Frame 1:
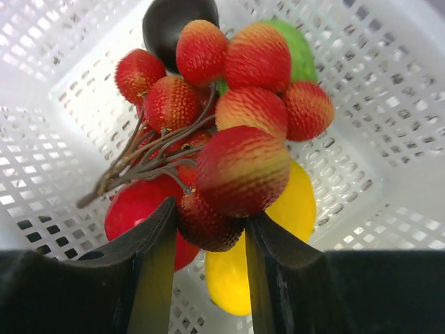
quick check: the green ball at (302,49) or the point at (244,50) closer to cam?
the point at (244,50)
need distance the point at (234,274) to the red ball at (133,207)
8.0 cm
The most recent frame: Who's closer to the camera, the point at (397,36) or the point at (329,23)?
the point at (397,36)
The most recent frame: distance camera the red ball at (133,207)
17.8 cm
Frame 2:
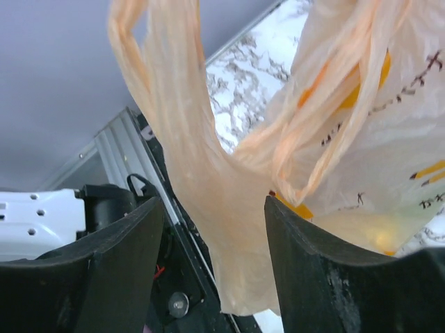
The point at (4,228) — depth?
21.5 cm
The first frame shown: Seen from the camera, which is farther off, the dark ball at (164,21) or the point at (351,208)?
the point at (351,208)
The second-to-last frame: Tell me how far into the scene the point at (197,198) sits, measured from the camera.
12.5 cm
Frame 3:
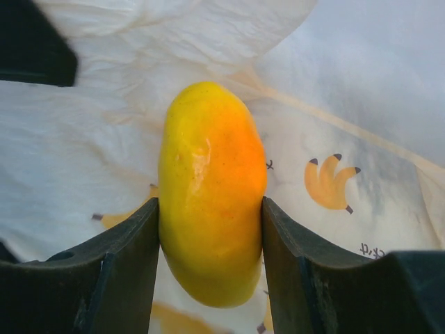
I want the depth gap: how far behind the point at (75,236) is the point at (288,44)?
7.4 cm
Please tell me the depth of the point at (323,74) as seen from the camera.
30.6 cm
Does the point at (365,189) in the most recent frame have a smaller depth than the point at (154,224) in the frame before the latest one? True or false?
false
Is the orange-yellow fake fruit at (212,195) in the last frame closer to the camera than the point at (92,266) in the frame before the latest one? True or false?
false
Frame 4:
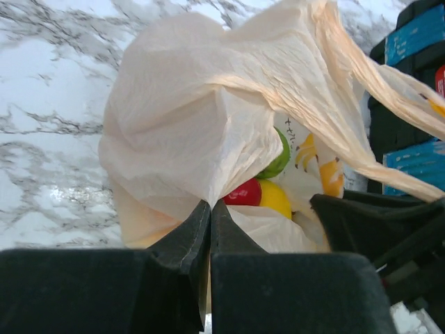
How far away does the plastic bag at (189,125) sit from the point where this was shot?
18.3 cm
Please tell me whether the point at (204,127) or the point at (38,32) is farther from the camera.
the point at (38,32)
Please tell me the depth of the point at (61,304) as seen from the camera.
2.9 cm
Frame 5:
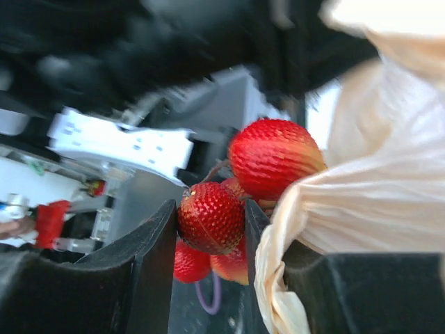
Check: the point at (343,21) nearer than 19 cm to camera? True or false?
true
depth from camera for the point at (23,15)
9.3 cm
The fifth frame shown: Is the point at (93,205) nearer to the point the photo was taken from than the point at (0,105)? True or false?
false
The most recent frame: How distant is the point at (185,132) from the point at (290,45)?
20.2 cm
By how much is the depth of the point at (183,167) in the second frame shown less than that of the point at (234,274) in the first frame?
3.2 cm
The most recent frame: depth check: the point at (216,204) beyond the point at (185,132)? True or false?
false
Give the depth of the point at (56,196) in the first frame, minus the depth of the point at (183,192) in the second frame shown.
5.0 cm
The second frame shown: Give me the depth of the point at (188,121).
13.6 cm
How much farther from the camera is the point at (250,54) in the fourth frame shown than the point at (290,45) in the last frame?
4.4 cm
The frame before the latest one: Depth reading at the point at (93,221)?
30.0 cm
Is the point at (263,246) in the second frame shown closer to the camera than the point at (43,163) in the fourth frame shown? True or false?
true
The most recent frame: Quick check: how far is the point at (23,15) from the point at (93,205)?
75.0 cm
